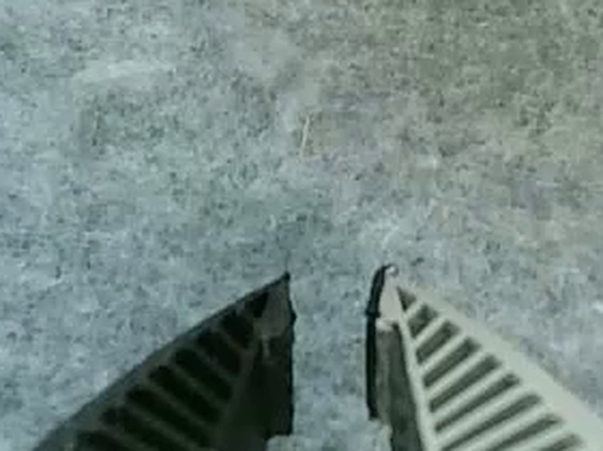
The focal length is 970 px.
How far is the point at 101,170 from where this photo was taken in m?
0.171

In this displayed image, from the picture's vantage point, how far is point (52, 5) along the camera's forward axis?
174 mm

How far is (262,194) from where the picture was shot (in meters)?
0.168

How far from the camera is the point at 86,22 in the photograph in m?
0.173

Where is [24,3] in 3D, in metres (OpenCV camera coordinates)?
(-0.050, -0.040, 0.174)

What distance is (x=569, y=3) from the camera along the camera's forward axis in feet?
0.535

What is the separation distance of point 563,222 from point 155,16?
0.080 m

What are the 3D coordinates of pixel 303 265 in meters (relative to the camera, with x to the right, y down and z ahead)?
(0.000, 0.007, 0.167)

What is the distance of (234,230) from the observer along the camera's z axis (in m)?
0.168

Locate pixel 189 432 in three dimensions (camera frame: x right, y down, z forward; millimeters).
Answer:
(-12, 22, 105)

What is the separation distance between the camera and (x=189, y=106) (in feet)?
0.558

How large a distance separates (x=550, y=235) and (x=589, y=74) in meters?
0.028

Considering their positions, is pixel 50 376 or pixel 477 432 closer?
pixel 477 432

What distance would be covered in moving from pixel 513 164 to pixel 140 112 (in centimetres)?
6.6

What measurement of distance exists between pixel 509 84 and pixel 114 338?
81mm

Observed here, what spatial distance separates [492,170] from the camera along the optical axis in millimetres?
164

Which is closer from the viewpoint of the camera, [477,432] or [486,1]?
[477,432]

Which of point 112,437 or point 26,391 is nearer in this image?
point 112,437

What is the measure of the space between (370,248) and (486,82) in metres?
0.035

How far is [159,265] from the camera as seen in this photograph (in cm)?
17.0
